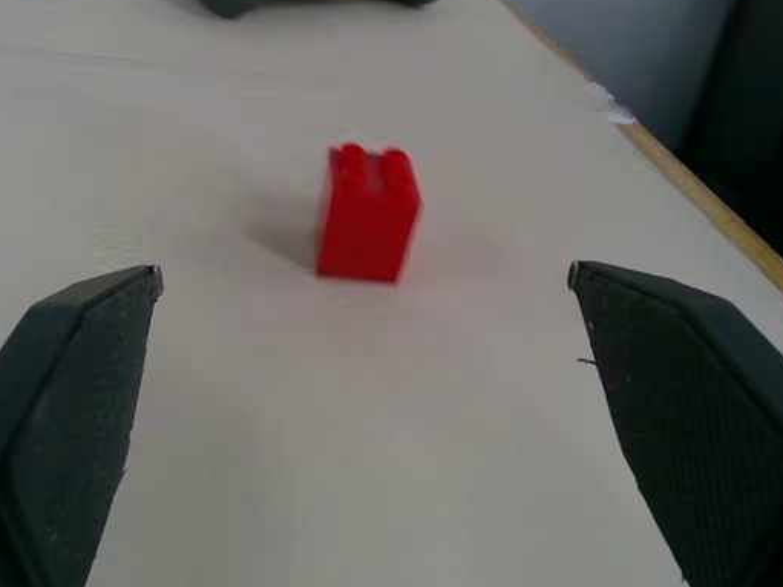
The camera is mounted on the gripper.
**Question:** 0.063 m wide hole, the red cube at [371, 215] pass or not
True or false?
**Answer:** True

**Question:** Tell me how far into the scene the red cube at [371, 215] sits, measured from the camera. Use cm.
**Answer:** Approximately 21.5 cm

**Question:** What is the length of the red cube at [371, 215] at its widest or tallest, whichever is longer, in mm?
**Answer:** Approximately 50 mm

